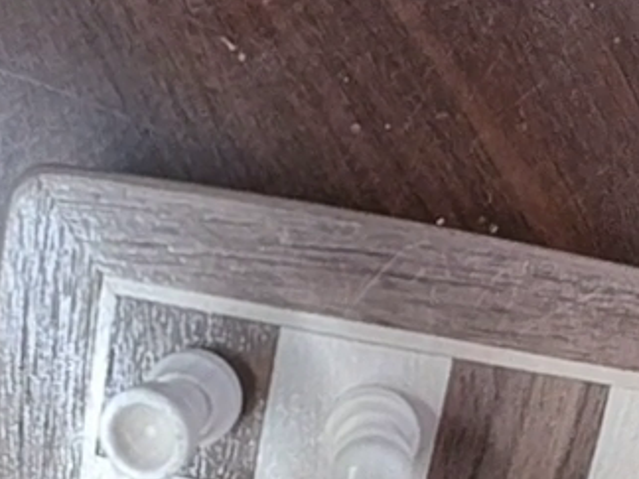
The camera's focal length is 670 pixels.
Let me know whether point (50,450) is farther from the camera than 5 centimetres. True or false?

true

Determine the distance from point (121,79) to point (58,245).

The segment joining point (121,79) and point (58,245) has a length of 4.5 centimetres.

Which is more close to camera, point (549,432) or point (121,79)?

In the depth comparison of point (549,432) and point (121,79), the closer one is point (549,432).

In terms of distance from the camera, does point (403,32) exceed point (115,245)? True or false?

true

